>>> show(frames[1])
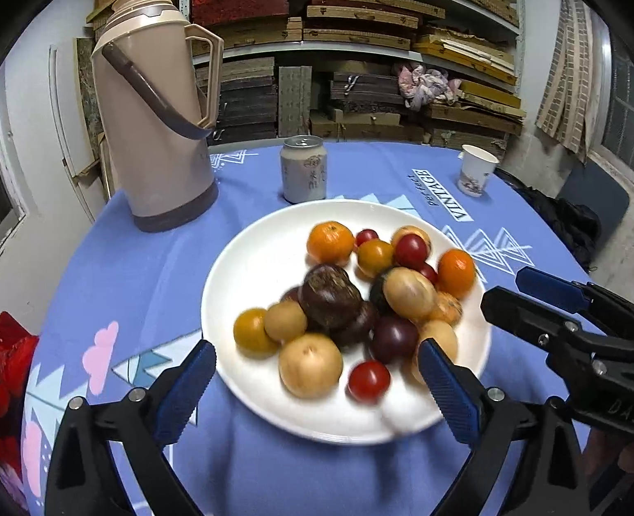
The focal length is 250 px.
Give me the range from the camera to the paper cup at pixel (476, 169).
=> about 14.3 inches
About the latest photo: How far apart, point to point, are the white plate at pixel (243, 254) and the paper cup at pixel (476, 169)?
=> about 16.0 inches
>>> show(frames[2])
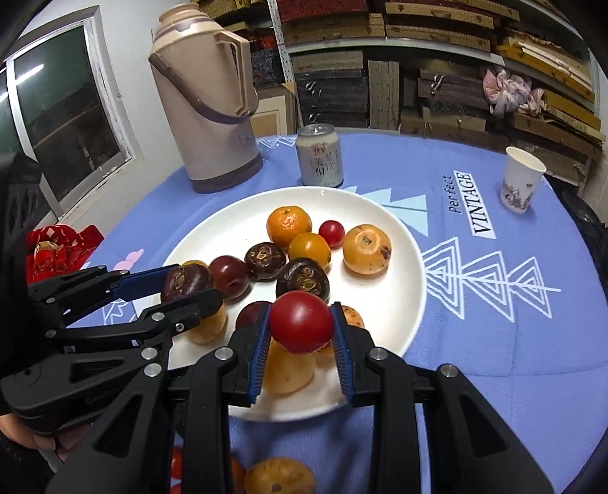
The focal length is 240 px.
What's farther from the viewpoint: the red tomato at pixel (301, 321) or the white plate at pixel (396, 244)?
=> the white plate
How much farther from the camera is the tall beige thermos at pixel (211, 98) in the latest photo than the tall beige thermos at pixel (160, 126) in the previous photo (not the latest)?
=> 2.7 inches
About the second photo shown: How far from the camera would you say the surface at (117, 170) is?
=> about 38.4 inches
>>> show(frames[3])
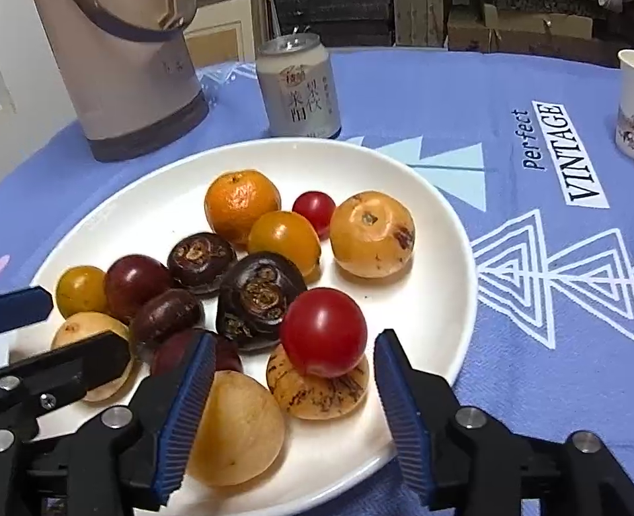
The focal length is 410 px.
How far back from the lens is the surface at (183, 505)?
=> about 4.9 inches
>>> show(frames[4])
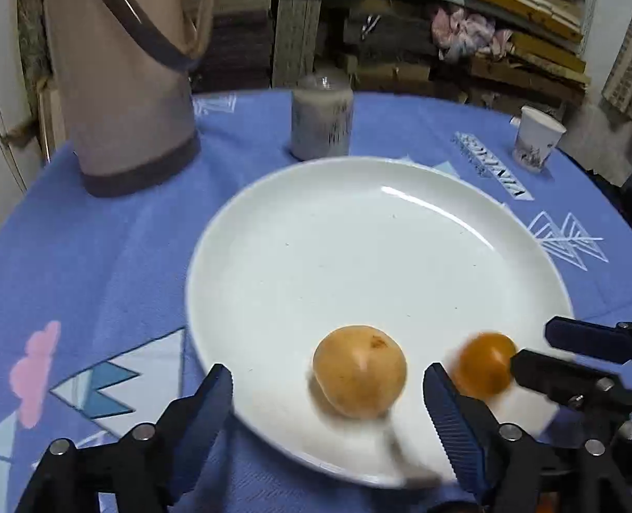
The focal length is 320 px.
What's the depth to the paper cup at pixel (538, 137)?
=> about 13.7 inches
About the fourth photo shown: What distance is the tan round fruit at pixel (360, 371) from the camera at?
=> about 5.1 inches
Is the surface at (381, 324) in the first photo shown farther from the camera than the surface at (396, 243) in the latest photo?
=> no
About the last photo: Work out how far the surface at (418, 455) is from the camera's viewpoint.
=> about 5.0 inches
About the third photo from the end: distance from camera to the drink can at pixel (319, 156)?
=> about 12.1 inches
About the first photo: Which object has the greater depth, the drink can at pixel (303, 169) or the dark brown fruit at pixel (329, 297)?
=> the drink can
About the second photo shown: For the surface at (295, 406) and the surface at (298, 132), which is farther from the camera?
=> the surface at (298, 132)
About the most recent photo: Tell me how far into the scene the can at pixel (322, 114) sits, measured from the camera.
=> about 11.5 inches
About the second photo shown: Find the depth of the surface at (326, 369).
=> about 6.0 inches
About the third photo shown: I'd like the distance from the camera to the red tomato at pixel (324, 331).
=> about 5.2 inches
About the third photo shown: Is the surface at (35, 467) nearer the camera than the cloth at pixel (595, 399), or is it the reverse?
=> the surface at (35, 467)
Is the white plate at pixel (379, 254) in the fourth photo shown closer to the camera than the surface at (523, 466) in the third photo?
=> no
